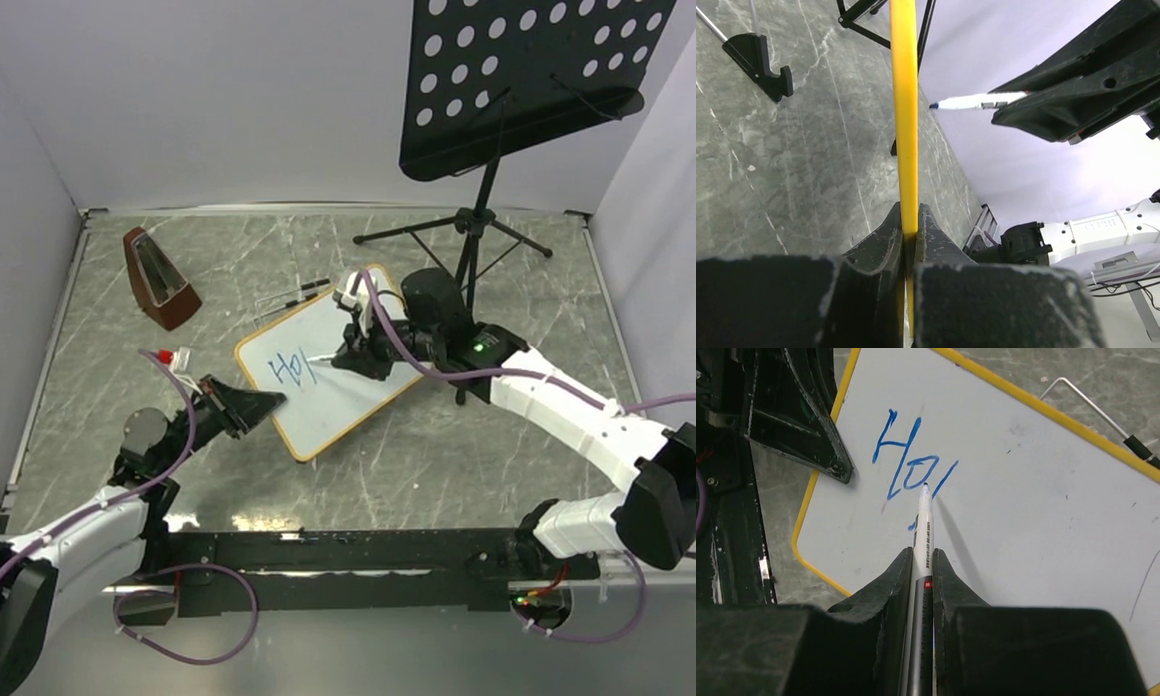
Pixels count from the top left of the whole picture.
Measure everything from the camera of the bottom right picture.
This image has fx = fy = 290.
In the real scene, the surface at x=882, y=543 and the surface at x=927, y=525 are separated by 8.2 cm, point to point.
The distance between the lens and the white marker near x=924, y=522 is 14.9 cm.
The actual distance between the white marker near x=924, y=522 and the surface at x=910, y=420 is close to 7.3 cm.
The 3D distance between the surface at x=989, y=417 and the surface at x=1067, y=581 comes to 11.4 cm.
